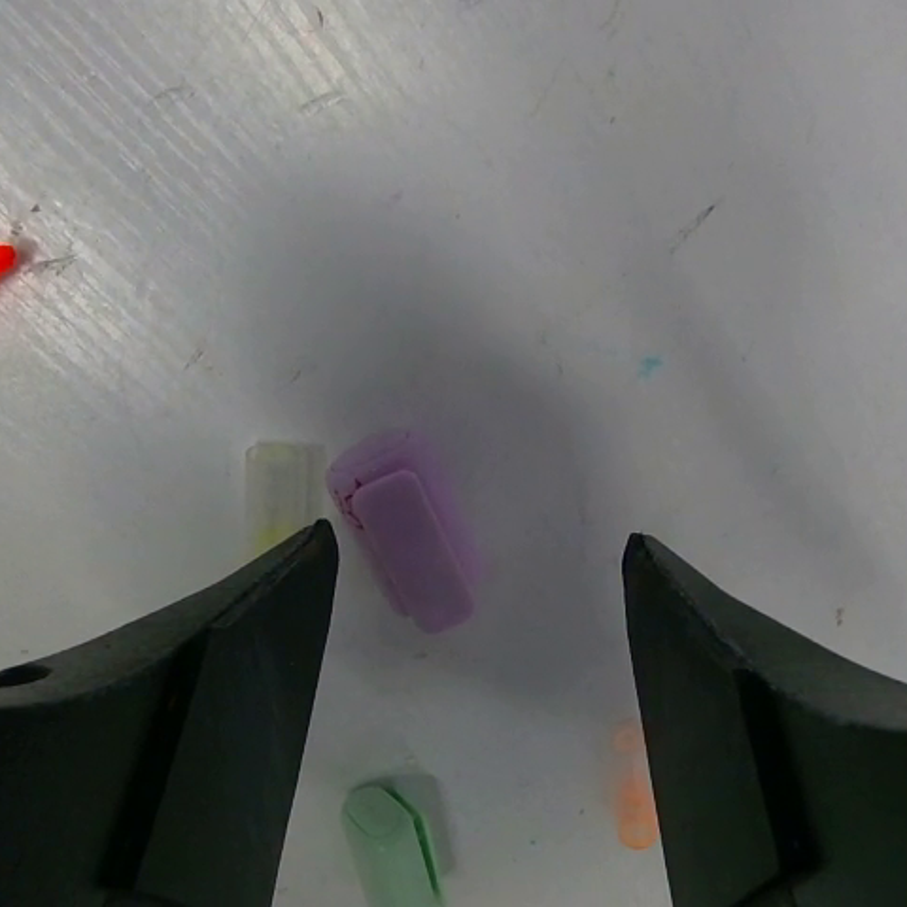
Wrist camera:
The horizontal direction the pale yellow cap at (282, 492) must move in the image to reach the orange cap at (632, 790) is right.
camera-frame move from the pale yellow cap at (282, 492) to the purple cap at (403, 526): 1.1 inches right, 0.3 inches down and 0.3 inches back
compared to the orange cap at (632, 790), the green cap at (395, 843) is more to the left in this shot.
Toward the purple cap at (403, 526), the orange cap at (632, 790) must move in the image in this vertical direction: up.
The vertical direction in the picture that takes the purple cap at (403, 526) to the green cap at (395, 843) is down.
